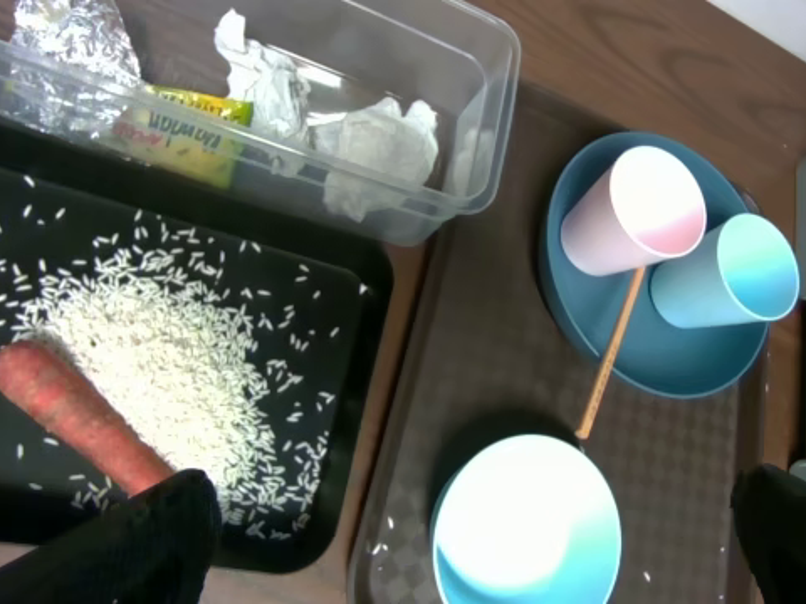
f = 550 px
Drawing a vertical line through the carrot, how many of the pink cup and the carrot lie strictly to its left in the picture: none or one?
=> None.
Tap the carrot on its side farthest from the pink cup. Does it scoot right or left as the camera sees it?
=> Right.
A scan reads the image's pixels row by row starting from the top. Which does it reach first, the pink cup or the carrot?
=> The pink cup.
